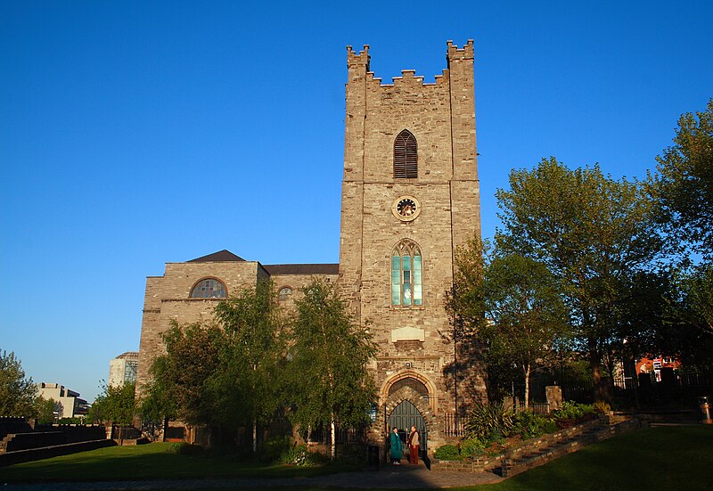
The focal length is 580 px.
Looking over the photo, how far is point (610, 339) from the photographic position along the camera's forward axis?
2634 cm

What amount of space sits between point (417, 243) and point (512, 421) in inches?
413

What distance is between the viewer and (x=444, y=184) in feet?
102

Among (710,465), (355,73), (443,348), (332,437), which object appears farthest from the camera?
(355,73)

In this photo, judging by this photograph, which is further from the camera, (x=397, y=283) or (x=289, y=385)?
(x=397, y=283)

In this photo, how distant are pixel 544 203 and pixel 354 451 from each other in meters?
14.2

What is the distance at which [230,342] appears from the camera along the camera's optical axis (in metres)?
29.5

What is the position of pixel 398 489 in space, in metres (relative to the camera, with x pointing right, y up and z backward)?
(1.15, -6.64, -15.89)

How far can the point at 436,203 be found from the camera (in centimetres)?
3062

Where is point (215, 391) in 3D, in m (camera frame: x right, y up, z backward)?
(-6.60, -6.83, -27.30)

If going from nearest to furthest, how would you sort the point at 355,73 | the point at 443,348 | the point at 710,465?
1. the point at 710,465
2. the point at 443,348
3. the point at 355,73

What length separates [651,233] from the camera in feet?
84.3

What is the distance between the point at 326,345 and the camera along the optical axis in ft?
79.5

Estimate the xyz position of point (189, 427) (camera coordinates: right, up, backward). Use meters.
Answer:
(-9.51, -10.35, -33.25)

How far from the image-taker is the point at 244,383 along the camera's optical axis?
26391 mm

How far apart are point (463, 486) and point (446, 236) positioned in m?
15.7

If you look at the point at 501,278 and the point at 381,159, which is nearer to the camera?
the point at 501,278

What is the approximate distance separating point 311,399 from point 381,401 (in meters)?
5.17

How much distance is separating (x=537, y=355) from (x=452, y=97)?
591 inches

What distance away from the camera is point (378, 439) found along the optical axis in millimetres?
26578

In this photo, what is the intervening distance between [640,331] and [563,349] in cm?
348

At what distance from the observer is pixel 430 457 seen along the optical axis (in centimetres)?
2481
